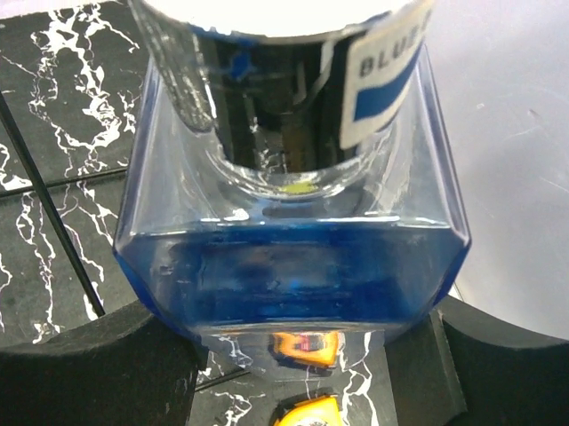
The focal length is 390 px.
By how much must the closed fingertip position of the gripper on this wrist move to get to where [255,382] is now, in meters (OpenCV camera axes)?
(-0.029, 0.117, 0.161)

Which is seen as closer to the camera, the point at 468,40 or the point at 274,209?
the point at 274,209

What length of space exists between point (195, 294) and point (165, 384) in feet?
0.115

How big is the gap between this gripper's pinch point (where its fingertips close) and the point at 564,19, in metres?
0.211

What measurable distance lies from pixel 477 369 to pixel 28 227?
35.6 centimetres

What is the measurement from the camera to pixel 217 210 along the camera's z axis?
6.4 cm

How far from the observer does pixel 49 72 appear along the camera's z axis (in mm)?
369

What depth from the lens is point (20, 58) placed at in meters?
0.369

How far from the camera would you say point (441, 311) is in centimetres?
8.7

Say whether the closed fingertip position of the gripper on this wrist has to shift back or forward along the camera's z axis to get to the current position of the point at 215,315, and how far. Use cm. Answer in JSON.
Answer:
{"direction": "back", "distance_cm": 7.9}

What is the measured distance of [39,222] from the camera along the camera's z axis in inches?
12.84

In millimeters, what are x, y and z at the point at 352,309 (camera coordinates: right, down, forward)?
(12, 17, 67)

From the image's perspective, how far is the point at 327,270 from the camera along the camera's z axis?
0.064m

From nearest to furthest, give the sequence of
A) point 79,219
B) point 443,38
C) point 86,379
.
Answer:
point 86,379
point 443,38
point 79,219

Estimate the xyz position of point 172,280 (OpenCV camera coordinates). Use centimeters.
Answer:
(-2.0, 1.2, 6.8)

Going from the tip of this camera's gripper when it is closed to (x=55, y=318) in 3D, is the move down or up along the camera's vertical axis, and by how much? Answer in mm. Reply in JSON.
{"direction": "down", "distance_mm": 61}

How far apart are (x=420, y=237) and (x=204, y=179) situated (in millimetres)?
37

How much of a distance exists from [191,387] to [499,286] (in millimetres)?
306

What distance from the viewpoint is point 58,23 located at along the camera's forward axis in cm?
38.6

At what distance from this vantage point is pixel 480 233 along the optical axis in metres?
0.333

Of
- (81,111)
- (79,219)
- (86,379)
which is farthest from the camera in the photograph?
(81,111)

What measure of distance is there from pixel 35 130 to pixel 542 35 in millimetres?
399

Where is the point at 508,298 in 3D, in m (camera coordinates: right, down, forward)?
(0.194, 0.074, 0.322)

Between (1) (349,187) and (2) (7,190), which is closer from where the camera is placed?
(1) (349,187)

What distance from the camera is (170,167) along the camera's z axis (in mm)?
69

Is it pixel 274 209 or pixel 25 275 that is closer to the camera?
pixel 274 209

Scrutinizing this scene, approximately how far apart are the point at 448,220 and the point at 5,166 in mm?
383
